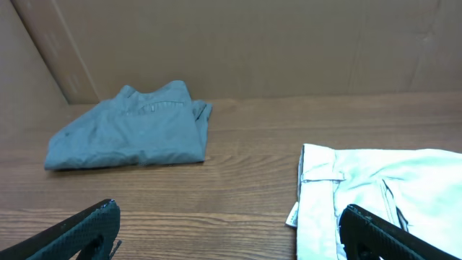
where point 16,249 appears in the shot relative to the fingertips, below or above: below
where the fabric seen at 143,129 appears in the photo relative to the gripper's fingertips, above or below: above
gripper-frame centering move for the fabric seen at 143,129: 165 millimetres to the left, 118 millimetres down
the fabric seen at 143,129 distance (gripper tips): 381 millimetres
